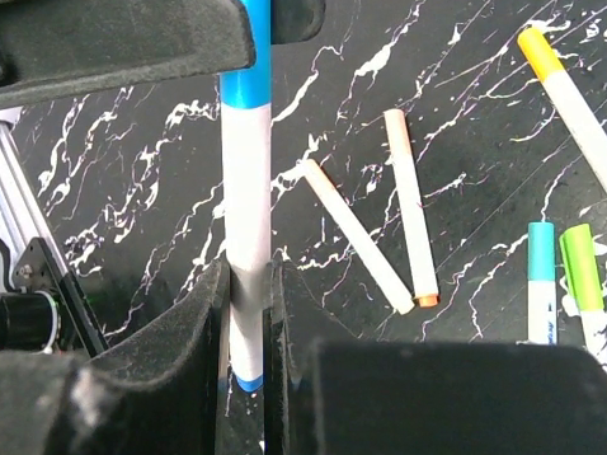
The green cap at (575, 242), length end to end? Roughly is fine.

0.04 m

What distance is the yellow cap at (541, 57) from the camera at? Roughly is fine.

0.26 m

